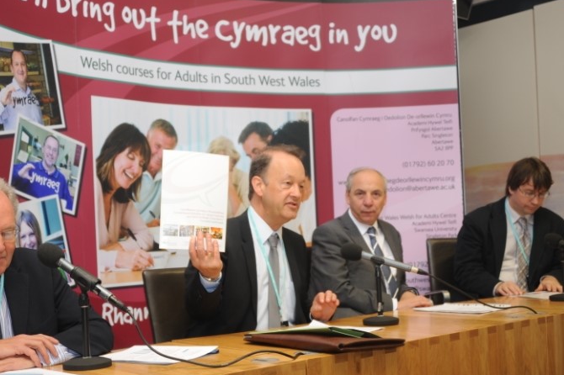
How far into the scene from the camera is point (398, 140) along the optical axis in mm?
4761

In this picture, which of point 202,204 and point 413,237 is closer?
point 202,204

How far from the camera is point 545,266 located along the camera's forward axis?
399cm

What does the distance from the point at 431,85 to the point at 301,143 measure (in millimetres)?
962

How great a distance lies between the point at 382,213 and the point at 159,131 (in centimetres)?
157

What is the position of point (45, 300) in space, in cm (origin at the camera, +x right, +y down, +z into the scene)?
(-76, 36, 225)

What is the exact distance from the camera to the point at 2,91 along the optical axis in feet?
10.5

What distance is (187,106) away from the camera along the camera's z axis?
4.18 m

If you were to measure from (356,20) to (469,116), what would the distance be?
2047 millimetres

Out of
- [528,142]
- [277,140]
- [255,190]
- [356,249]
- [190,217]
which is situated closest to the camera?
[190,217]

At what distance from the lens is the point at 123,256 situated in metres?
3.80

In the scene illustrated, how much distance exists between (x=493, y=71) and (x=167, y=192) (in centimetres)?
481

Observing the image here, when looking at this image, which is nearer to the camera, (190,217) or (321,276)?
(190,217)

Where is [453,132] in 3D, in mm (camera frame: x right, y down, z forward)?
(1128, -362, 4808)

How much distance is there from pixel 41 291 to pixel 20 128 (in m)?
1.26

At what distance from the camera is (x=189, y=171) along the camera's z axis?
2.03 meters

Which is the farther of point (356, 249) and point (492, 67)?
point (492, 67)

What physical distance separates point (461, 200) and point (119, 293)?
7.69ft

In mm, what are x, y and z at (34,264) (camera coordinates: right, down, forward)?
(-815, 253, 2301)

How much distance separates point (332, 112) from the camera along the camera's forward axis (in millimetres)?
4718

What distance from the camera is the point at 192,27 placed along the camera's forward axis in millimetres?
4214

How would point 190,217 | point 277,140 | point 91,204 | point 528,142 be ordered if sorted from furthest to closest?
point 528,142, point 277,140, point 91,204, point 190,217

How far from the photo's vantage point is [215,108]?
4.31m
